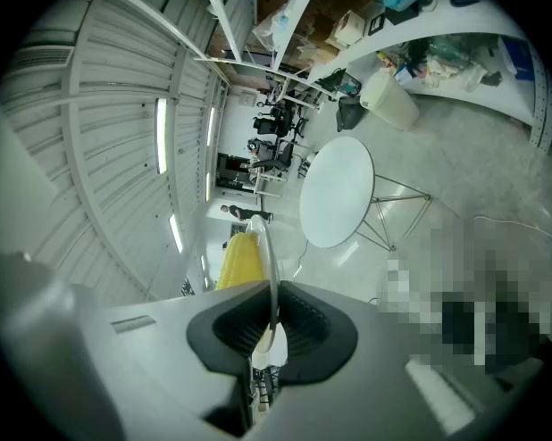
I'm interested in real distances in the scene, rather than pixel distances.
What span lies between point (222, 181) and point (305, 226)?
474.0cm

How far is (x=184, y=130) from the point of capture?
2.518 m

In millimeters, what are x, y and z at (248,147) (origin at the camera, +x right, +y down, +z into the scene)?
(-696, -1849, 3128)

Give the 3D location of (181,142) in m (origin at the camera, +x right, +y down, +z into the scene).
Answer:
(-2.295, -1.880, 2.592)

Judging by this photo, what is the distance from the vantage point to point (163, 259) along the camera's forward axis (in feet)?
8.923

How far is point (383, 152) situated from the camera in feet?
2.870

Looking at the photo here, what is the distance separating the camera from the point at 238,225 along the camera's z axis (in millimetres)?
4774

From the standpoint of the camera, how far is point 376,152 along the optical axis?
948 millimetres

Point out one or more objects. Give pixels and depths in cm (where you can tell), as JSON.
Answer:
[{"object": "plate", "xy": [270, 251]}, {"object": "corn", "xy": [241, 258]}, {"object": "table", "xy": [338, 192], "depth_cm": 48.1}]

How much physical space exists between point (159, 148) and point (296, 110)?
325.6cm

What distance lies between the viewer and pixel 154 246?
2.348 meters

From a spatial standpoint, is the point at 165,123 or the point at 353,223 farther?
the point at 165,123

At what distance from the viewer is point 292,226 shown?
97.78 inches

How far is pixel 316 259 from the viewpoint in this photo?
1605 mm

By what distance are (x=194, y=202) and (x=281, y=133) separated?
12.440ft

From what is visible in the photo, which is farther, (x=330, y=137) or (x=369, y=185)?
(x=330, y=137)

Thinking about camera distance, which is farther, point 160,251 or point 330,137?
point 160,251

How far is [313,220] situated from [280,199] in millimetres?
2902
